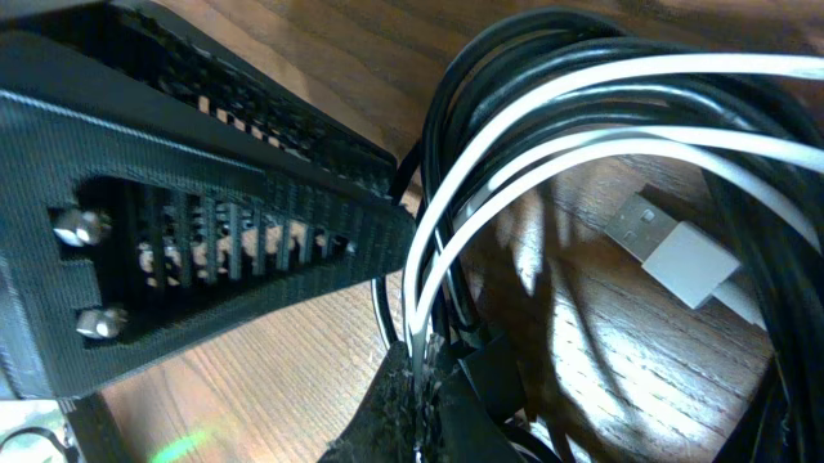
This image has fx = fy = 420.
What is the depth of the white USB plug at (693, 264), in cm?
8.8
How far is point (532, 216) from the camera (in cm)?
11.4
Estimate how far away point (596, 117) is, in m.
0.080
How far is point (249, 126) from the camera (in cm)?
10.9
